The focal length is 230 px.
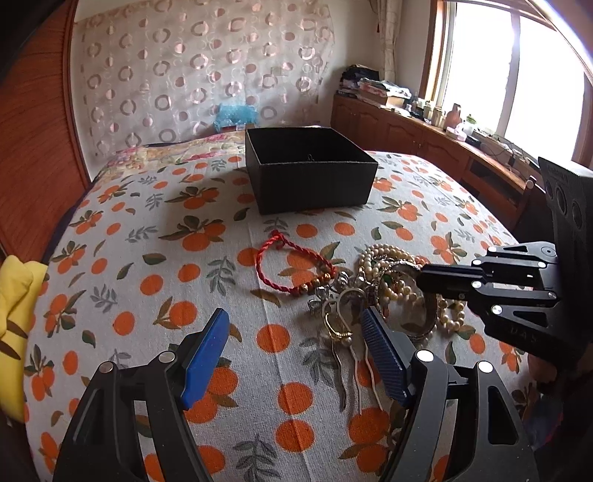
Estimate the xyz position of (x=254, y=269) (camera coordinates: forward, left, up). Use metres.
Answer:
(0.180, 0.033, -0.014)

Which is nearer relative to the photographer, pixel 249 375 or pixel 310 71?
pixel 249 375

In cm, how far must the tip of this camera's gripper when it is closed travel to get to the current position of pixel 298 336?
2.4

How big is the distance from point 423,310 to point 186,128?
6.959 feet

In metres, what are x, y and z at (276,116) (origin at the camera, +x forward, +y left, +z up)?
(1.839, 0.181, 1.254)

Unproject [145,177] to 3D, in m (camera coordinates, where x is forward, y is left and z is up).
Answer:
(0.280, 0.231, 0.115)

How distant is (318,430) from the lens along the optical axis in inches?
3.94

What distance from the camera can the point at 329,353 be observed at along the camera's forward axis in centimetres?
13.6

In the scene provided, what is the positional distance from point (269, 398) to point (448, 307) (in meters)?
0.16

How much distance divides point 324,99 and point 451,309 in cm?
229.6

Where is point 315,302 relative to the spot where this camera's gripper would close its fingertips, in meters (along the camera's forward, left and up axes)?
(0.025, -0.014, 0.000)

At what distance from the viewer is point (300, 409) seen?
0.11 m

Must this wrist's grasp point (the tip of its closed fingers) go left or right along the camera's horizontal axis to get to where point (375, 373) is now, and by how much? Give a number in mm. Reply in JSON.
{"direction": "right", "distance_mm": 52}

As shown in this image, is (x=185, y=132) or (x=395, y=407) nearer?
(x=395, y=407)

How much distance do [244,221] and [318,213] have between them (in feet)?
0.26

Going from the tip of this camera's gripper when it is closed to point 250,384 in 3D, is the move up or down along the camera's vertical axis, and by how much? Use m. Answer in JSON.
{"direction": "down", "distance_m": 0.044}

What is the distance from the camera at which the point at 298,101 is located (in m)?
1.79

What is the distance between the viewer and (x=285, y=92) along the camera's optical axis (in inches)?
66.87

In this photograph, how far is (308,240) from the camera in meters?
0.21

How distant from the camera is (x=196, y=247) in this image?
190mm

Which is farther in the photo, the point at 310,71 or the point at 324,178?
the point at 310,71

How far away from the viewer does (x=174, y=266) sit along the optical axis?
172mm

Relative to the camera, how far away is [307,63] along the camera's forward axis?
5.048ft

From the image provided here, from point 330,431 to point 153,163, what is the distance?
1281mm

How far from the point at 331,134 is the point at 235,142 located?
104.4 centimetres

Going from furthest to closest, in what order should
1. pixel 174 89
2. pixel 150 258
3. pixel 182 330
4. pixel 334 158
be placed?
pixel 174 89, pixel 334 158, pixel 150 258, pixel 182 330

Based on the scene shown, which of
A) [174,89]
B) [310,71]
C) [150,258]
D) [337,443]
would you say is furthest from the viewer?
[310,71]
